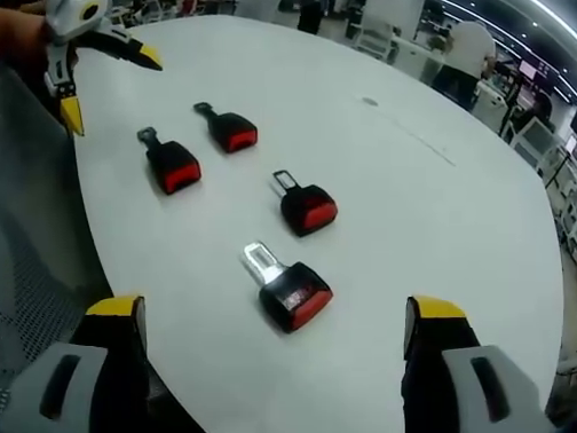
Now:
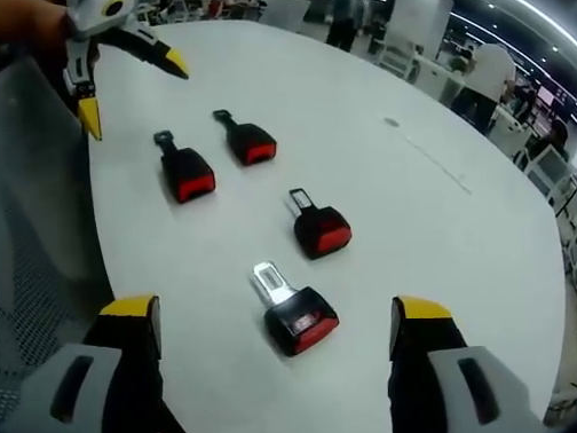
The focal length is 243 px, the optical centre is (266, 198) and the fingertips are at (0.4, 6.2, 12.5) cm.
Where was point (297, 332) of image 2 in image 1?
[292, 306]
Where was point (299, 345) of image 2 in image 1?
[295, 319]
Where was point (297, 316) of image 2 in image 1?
[290, 291]
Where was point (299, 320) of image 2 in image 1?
[292, 294]
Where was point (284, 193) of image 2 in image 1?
[268, 175]
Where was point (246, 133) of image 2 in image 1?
[227, 122]
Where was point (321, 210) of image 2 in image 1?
[305, 188]
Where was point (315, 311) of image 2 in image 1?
[307, 284]
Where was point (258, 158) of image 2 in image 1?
[240, 145]
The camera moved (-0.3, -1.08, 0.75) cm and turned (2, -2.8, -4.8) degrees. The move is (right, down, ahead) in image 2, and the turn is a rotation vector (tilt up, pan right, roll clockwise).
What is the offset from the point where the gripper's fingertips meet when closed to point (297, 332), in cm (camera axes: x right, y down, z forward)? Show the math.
Same point in image 1: (292, 306)
Lens distortion: too large to triangulate
Depth: about 17.1 cm
Right of the camera: about 2.5 cm
Down from the camera: about 10.7 cm
From the fingertips = (right, down, depth) - fingertips = (2.5, 10.7, 17.1) - (0.4, 6.2, 12.5) = (2.1, 4.5, 4.6) cm
Would the fingertips close on that exact spot? no
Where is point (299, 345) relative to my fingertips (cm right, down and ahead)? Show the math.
Same point in image 1: (295, 319)
Lens distortion: too large to triangulate
Depth: about 16.9 cm
Right of the camera: about 2.6 cm
Down from the camera: about 11.9 cm
From the fingertips = (right, down, depth) - fingertips = (2.6, 11.9, 16.9) - (0.4, 6.2, 12.5) = (2.2, 5.7, 4.4) cm
Would the fingertips close on that exact spot? no
